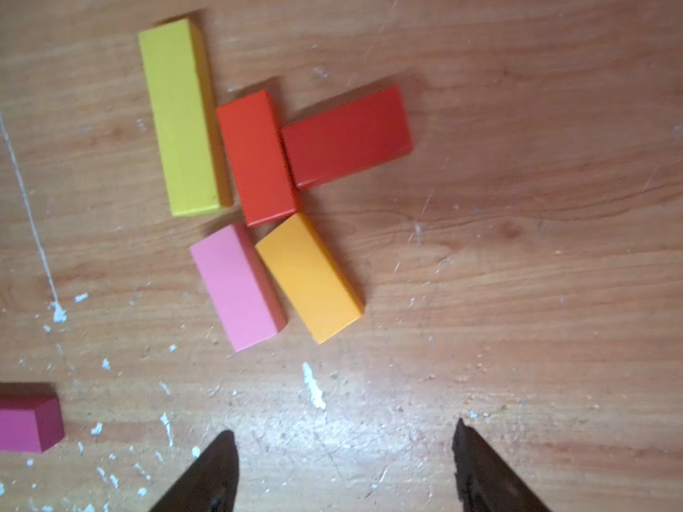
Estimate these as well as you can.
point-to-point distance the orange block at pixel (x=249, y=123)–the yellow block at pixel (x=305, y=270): 7.8 cm
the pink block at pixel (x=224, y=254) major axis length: 6.2 cm
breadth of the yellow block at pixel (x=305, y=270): 3.2 cm
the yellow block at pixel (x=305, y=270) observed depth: 16.9 cm
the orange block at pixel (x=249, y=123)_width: 3.1 cm
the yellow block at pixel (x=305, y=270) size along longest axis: 6.2 cm
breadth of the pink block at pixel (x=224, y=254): 3.3 cm
